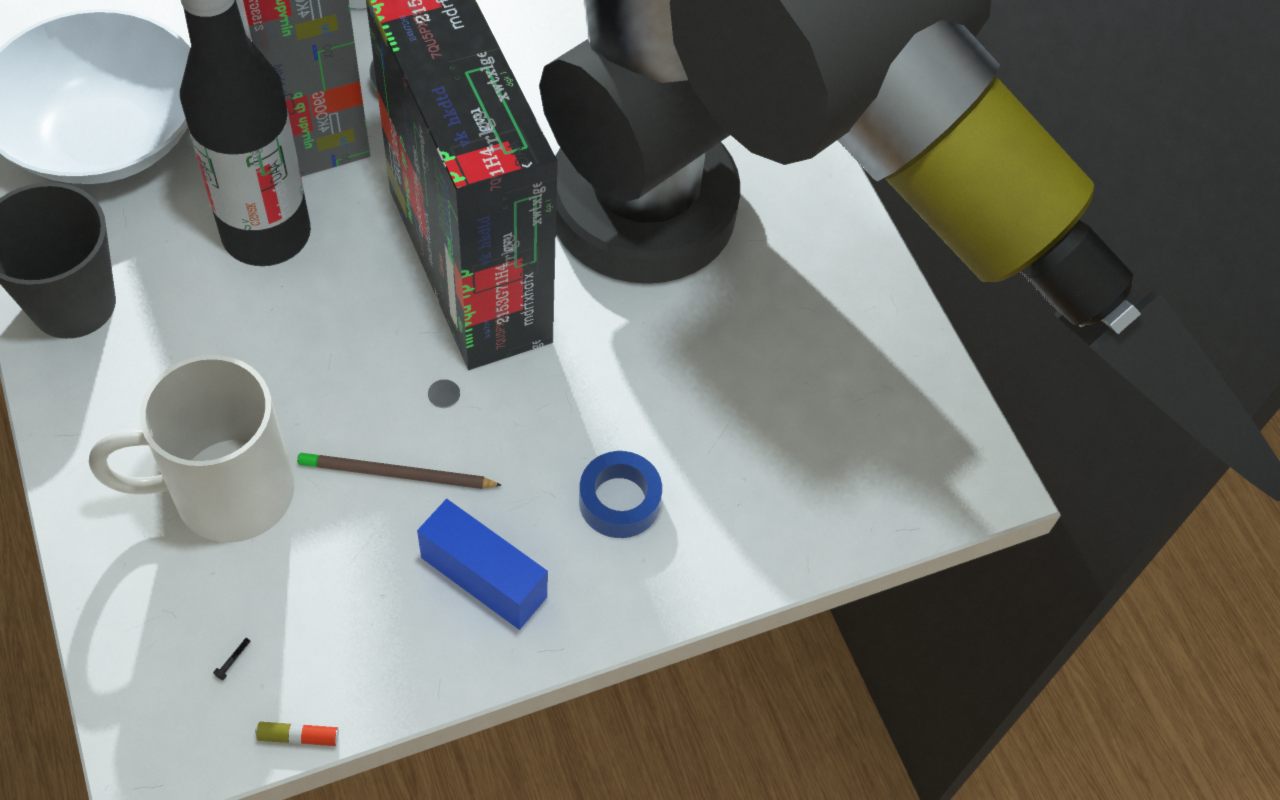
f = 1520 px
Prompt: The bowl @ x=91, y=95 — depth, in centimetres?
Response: about 107.1 cm

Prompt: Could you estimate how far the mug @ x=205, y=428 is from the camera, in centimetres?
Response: about 91.9 cm

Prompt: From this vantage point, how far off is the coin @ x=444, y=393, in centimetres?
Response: about 96.9 cm

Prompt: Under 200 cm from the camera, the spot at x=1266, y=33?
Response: yes

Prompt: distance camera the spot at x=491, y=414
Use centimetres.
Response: about 96.6 cm

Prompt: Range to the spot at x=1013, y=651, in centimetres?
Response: about 131.1 cm

